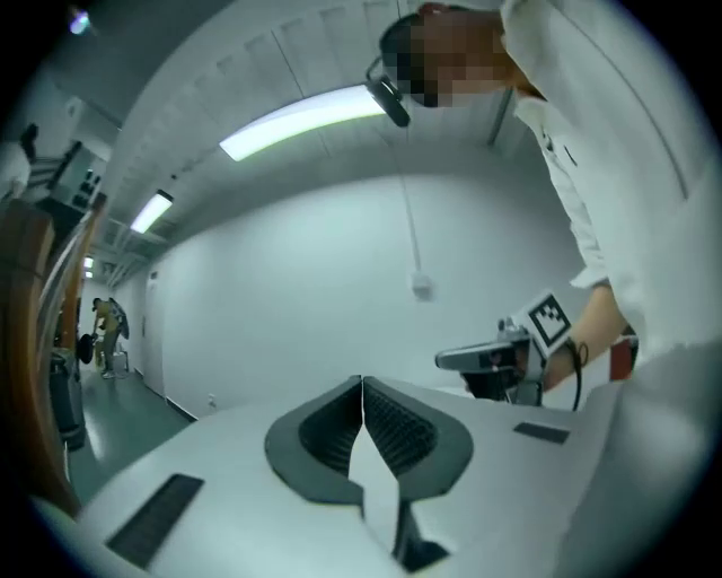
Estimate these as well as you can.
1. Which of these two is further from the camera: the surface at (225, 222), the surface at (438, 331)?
The surface at (225, 222) is farther.
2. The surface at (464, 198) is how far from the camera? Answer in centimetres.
It's 102.3 centimetres away.
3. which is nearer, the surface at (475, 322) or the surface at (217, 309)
Should be the surface at (475, 322).
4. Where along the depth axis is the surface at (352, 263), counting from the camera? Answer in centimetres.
109.1 centimetres from the camera.
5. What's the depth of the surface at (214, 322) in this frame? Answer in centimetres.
About 129.0 centimetres from the camera.
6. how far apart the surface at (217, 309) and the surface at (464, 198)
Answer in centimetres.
I'd say 225.8 centimetres.
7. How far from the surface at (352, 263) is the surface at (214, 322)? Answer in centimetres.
Roughly 139.3 centimetres.
